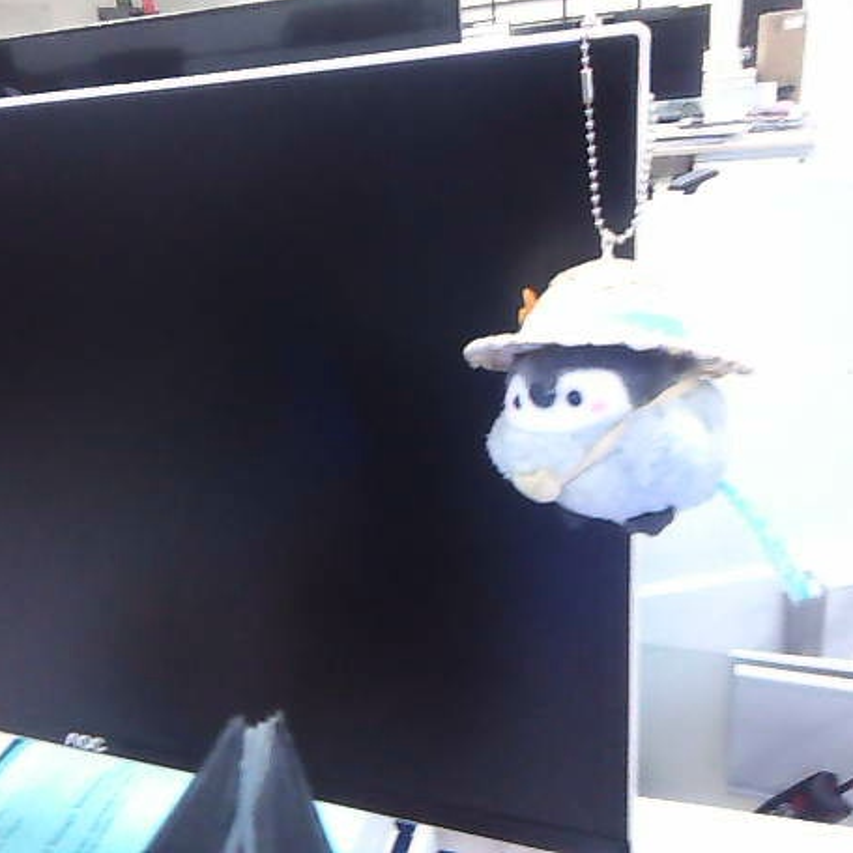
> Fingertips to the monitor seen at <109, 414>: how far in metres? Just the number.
0.266
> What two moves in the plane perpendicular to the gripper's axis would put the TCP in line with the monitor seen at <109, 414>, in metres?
left by 0.088 / down by 0.104
